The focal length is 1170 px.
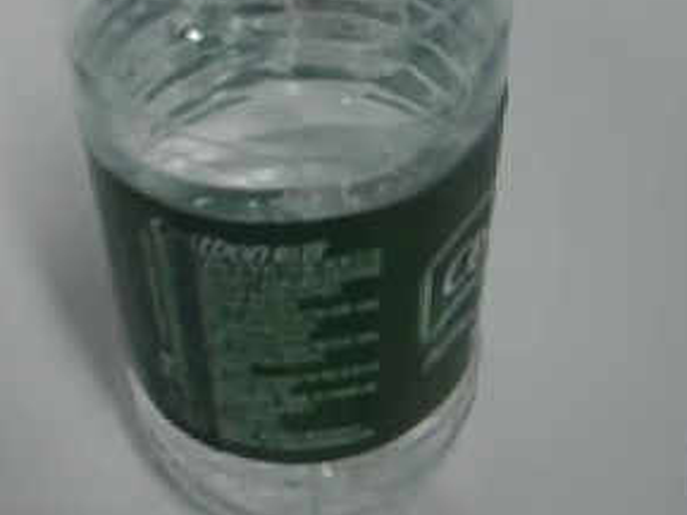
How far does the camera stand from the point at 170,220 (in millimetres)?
143

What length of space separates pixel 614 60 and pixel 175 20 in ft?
0.548

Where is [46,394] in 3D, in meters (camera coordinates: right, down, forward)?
(-0.054, 0.025, 0.217)

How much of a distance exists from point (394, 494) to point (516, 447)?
1.04 inches

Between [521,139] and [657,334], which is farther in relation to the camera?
[521,139]

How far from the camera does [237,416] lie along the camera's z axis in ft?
0.555

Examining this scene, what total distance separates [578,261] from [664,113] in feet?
0.170

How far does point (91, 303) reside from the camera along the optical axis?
23.1 cm

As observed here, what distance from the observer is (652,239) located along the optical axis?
0.788 ft

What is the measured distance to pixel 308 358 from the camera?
0.159 meters

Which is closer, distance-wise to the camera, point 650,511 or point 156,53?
point 156,53

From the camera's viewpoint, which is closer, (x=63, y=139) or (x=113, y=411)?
(x=113, y=411)

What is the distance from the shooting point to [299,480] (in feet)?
0.590

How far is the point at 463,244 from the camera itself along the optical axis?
0.523 ft

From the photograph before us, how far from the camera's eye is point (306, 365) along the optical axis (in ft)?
0.523

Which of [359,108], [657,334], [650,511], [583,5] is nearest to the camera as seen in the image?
[359,108]

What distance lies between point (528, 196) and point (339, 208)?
116mm

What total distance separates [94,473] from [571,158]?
0.396ft

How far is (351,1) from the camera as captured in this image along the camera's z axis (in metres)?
0.139

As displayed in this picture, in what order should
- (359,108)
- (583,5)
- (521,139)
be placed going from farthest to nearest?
(583,5) → (521,139) → (359,108)

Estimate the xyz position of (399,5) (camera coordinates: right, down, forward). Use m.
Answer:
(0.007, -0.031, 0.140)

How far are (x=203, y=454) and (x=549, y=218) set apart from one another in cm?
9.8

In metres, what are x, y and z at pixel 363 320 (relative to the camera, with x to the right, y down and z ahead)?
(0.003, 0.008, 0.155)
